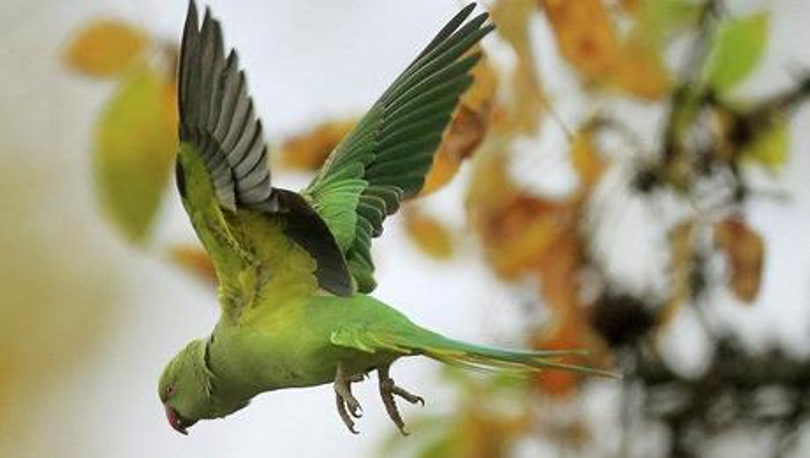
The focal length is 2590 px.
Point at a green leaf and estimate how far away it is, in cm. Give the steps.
Pixel: (136, 152)
Endpoints: (125, 235), (147, 67)
Apparent span = √((147 − 125)² + (235 − 67)²) = 169 px
Real span ≈ 14.0 cm
Distance = focal length × real span / apparent span = 2590 × 14.0 / 169 = 214.6 cm
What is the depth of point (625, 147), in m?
2.526
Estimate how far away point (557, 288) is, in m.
2.647
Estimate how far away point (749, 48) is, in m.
2.365
